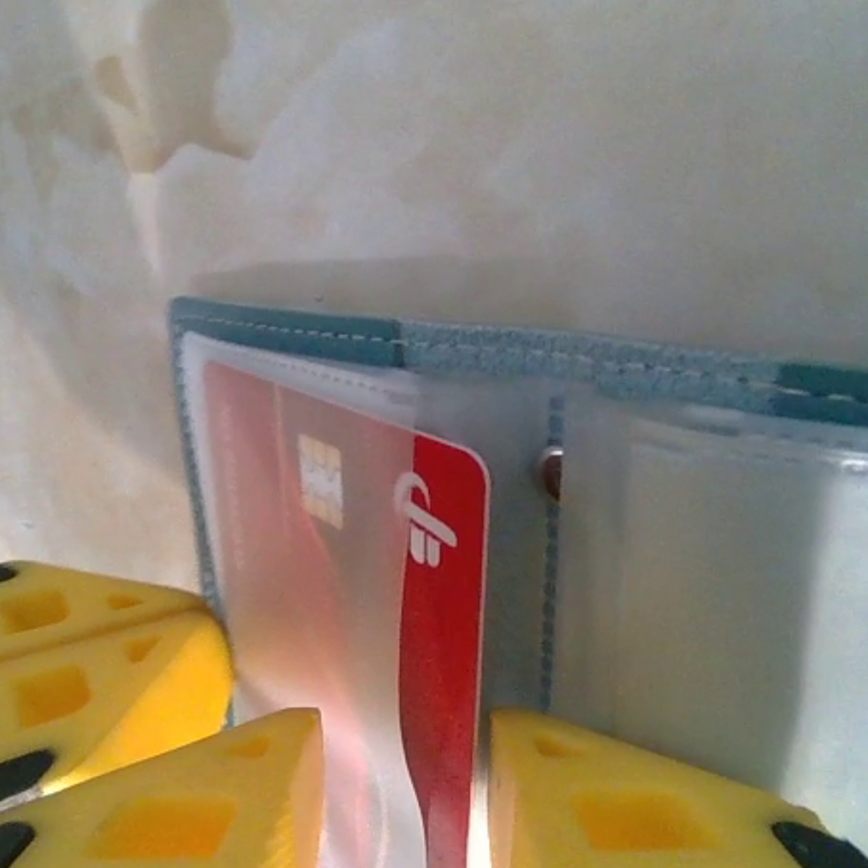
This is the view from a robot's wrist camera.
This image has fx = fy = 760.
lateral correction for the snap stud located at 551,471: right
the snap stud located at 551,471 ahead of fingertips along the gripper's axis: 0.3 in
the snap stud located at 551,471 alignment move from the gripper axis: 0.7 in right; 1.4 in up
